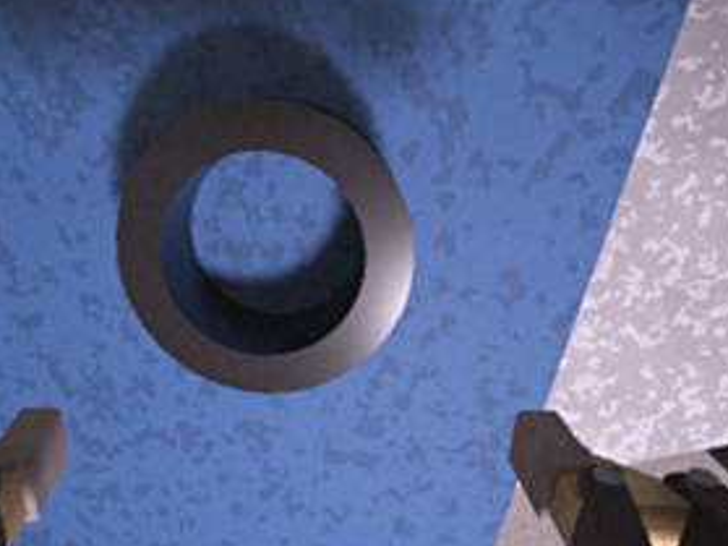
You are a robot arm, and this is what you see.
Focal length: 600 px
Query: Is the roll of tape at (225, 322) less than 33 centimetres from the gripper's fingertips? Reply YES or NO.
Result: YES.
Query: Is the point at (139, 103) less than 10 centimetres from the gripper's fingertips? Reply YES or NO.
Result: NO.
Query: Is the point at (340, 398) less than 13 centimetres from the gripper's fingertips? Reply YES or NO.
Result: NO.
